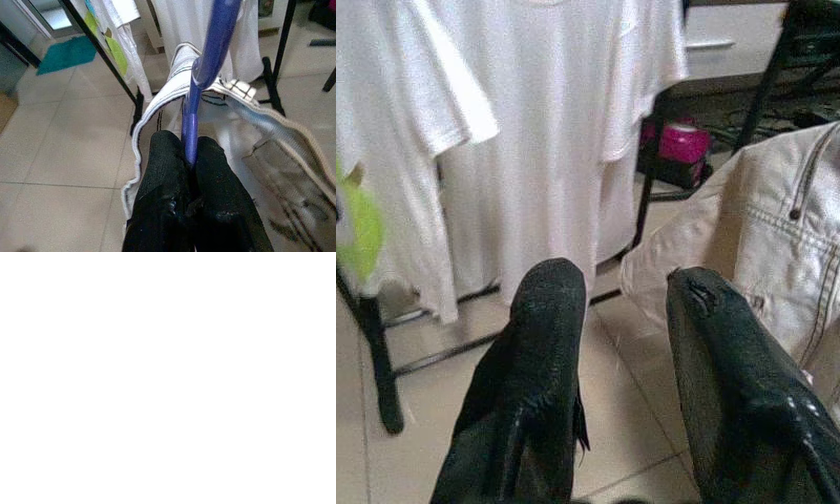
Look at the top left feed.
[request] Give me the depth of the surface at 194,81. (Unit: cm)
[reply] The camera is 7.0 centimeters from the surface at 194,81.
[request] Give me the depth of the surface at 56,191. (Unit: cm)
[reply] The camera is 94.7 centimeters from the surface at 56,191.
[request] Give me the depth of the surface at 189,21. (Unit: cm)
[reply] The camera is 62.4 centimeters from the surface at 189,21.
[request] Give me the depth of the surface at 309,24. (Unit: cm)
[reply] The camera is 100.9 centimeters from the surface at 309,24.
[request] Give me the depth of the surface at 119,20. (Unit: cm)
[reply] The camera is 52.2 centimeters from the surface at 119,20.
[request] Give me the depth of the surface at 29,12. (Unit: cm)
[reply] The camera is 149.1 centimeters from the surface at 29,12.
